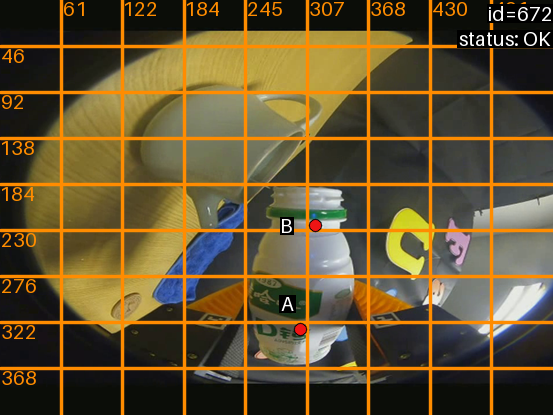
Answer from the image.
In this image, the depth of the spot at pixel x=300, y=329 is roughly 7 centimetres.
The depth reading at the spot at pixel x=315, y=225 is 8 centimetres.
